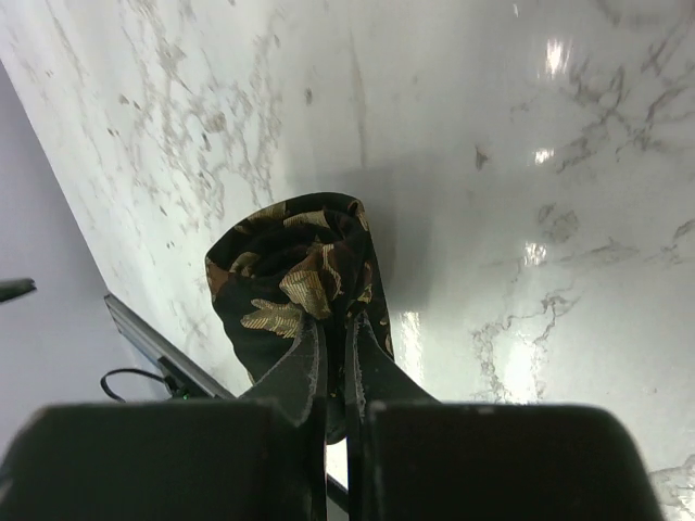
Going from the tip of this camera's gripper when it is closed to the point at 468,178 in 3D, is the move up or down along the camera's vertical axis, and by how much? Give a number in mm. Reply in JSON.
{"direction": "up", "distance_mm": 50}

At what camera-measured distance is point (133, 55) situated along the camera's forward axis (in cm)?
28.2

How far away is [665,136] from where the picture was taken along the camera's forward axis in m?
0.11

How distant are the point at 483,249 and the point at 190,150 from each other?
211 millimetres

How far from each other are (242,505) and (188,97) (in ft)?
0.88

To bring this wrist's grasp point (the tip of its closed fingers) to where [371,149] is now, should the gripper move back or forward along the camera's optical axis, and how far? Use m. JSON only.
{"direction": "forward", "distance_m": 0.026}

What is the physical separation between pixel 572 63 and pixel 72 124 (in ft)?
1.58

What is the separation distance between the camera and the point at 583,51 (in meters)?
0.11

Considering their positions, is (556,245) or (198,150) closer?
(556,245)

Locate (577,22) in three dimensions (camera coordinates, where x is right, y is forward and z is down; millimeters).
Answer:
(60, 108, -62)

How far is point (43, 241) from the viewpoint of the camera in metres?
0.65

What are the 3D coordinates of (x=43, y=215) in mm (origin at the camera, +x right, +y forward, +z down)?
(-459, 639, -70)

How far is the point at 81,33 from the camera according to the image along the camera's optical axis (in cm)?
32.1

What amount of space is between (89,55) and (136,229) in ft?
0.56

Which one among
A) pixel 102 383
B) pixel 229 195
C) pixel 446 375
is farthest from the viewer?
pixel 102 383

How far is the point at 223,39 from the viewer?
8.23 inches

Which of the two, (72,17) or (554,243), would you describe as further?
(72,17)

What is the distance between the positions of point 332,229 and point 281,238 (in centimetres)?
2.3

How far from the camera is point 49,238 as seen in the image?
65.2 centimetres

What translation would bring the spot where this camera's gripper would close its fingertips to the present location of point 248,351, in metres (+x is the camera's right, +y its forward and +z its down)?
(-0.035, 0.011, 0.013)

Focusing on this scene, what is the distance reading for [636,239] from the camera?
0.12 metres

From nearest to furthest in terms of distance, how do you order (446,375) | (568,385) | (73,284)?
(568,385), (446,375), (73,284)

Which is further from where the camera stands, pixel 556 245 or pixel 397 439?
pixel 556 245

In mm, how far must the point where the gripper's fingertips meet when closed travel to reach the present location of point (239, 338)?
40

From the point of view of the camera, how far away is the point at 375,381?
8.6cm

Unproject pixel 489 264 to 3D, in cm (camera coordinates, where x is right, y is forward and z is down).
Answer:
(5.4, 16.0, 0.1)

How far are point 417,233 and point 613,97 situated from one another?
85mm
